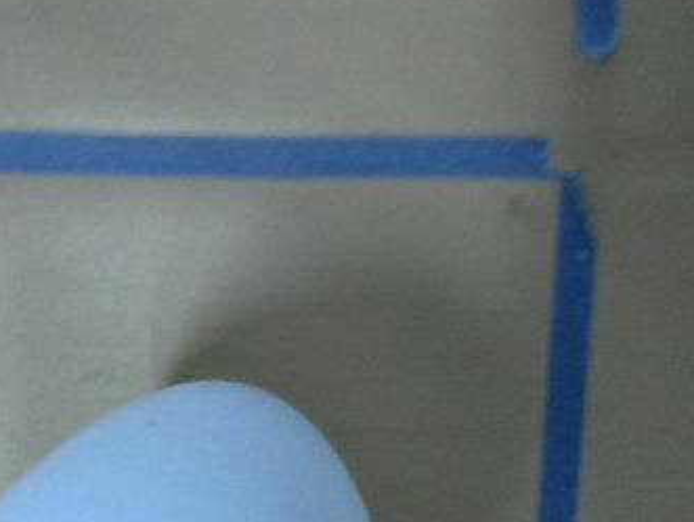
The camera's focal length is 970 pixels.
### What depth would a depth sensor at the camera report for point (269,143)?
Approx. 0.233 metres

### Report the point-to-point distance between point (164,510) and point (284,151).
Approx. 0.117 metres

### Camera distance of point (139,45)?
Approx. 0.230 metres

